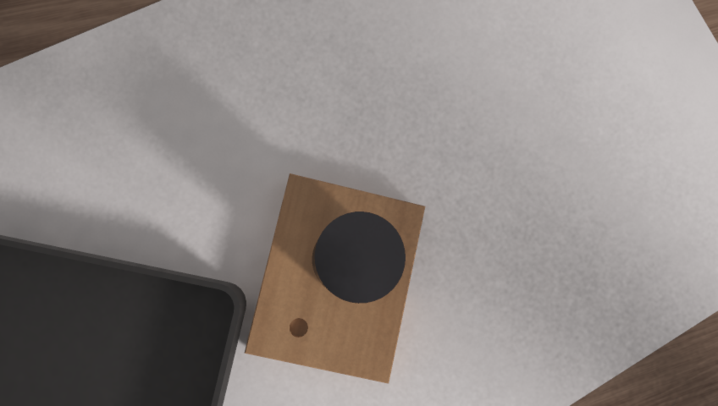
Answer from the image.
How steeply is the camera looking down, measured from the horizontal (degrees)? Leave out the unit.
80
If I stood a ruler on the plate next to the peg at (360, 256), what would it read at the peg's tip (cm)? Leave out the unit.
4.6
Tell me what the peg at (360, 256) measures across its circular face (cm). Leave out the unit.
3.0
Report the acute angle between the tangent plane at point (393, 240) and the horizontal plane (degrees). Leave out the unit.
0
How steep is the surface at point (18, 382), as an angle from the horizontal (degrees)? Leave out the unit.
0
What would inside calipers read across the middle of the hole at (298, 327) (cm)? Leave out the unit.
0.8
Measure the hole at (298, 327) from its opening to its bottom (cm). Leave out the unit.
0.4
